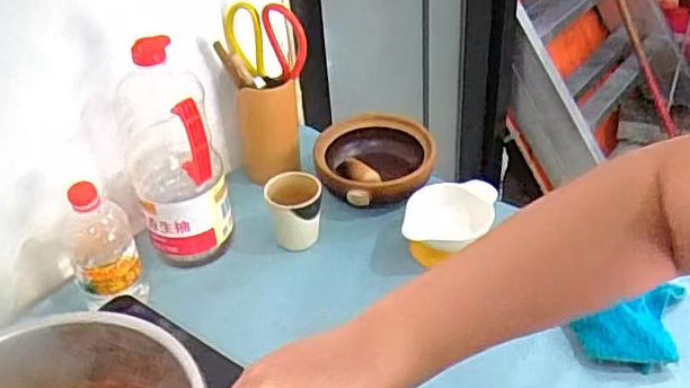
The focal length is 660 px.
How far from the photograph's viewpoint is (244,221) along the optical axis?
900 mm

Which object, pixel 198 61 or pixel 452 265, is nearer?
pixel 452 265

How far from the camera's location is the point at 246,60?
2.941 feet

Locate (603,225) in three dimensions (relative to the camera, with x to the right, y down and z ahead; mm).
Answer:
(150, 18, 378)

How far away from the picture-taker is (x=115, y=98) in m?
0.783

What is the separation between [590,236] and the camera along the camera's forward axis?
0.380 meters

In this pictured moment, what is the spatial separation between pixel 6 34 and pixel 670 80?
1.892 m

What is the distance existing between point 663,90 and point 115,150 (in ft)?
5.650

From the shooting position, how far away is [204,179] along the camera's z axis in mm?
783

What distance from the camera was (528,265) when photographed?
38.5cm

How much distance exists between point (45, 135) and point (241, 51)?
278mm

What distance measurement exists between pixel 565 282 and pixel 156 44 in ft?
1.637

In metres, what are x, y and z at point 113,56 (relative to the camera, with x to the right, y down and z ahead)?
(-0.265, -0.157, 0.764)

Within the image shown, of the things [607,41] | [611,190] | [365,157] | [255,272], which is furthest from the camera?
[607,41]

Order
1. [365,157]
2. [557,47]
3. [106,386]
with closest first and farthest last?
[106,386] → [365,157] → [557,47]

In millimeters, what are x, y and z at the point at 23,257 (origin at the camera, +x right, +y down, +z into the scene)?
(-366, 72, 768)

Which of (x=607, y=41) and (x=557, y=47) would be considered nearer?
(x=557, y=47)

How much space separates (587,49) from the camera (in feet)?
6.572

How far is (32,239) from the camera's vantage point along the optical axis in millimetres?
768

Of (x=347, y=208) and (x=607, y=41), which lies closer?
(x=347, y=208)

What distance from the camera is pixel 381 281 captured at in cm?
82.4

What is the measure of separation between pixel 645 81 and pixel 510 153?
1.576 feet

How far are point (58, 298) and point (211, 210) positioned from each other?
0.689 feet
